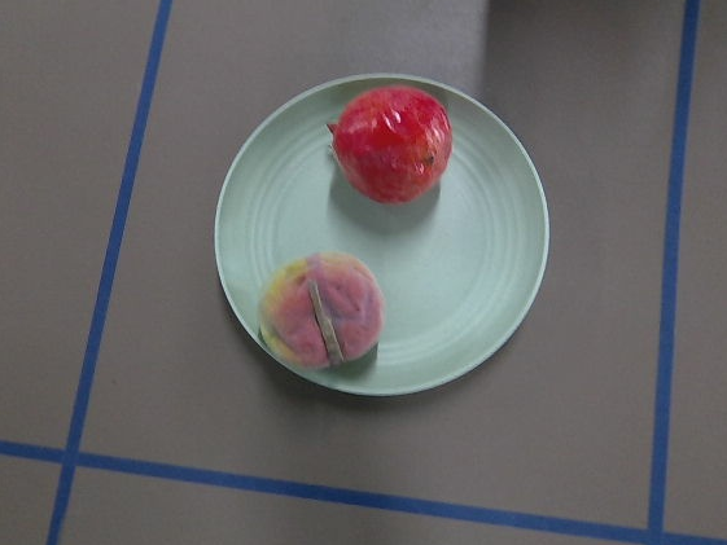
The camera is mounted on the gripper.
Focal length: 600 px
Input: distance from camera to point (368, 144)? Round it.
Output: approximately 38 cm
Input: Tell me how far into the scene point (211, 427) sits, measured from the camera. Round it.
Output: approximately 42 cm
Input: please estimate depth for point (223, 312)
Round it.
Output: approximately 44 cm
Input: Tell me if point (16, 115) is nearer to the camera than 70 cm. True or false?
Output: true
